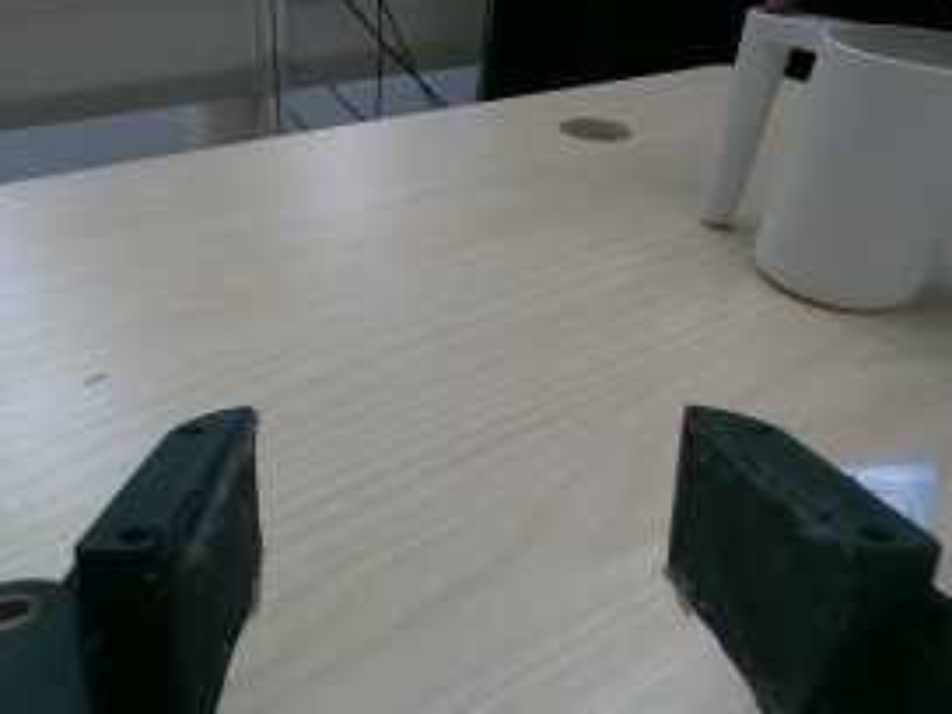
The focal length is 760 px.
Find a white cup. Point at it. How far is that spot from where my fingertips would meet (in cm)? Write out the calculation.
Where the fingertips would meet: at (470, 456), depth ≈ 11.4 cm
White cup: at (918, 92), depth ≈ 26.2 cm
Forward = object depth - fingertip depth = 26.2 - 11.4 = 14.8 cm
Right of the fingertips ≈ 16.9 cm
Down from the fingertips ≈ -11.7 cm
Straight-line distance = √(forward² + right² + down²) = √(14.8² + 16.9² + (-11.7)²) = 25.3 cm
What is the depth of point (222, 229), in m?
0.357
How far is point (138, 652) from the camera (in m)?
0.071
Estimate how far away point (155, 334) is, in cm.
28.3
